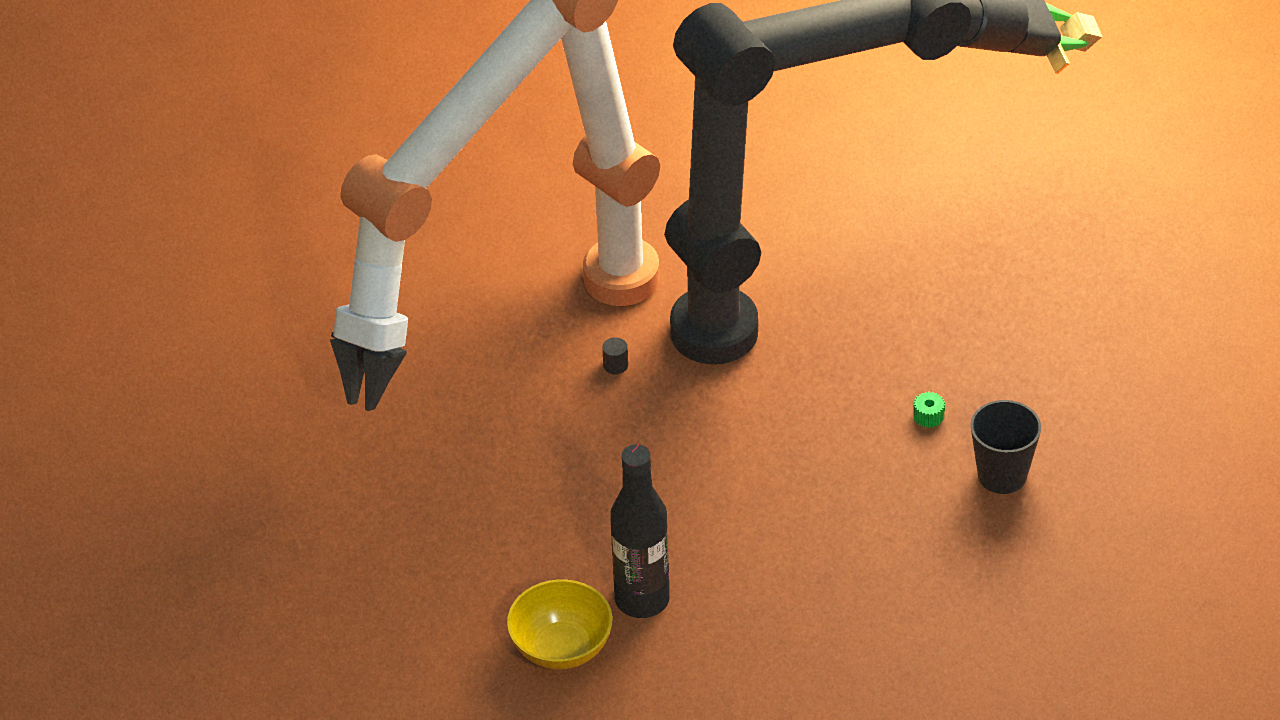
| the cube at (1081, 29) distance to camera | 13.3 ft. |
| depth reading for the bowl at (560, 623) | 12.4 ft. |
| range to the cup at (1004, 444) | 12.9 ft. |
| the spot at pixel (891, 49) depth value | 14.5 ft. |
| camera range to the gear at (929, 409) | 13.0 ft. |
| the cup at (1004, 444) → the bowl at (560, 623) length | 1.8 ft. |
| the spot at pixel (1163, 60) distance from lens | 14.4 ft. |
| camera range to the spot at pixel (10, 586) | 12.6 ft. |
